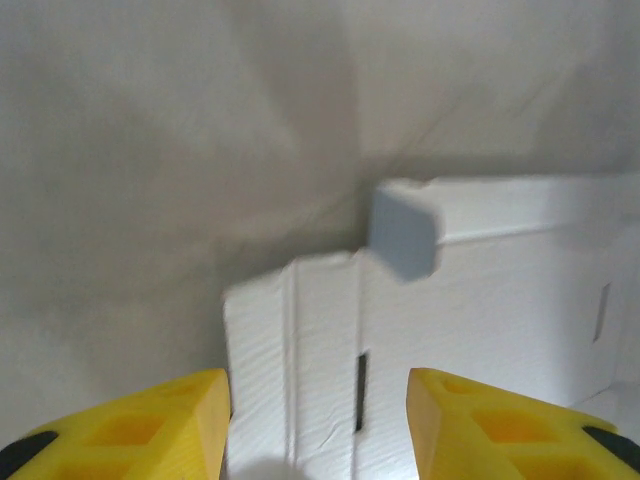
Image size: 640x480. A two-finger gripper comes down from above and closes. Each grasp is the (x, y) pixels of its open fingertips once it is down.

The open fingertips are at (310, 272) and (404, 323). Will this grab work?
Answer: No

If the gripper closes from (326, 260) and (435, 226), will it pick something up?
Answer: Yes

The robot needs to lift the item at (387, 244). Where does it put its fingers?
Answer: [[378, 316], [397, 154]]

